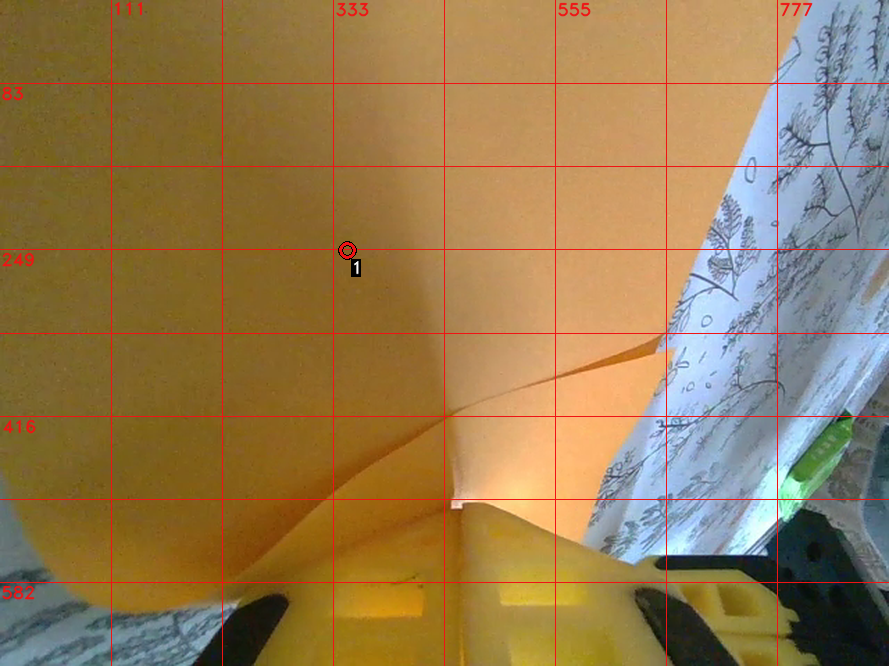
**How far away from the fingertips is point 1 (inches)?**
2.4 in

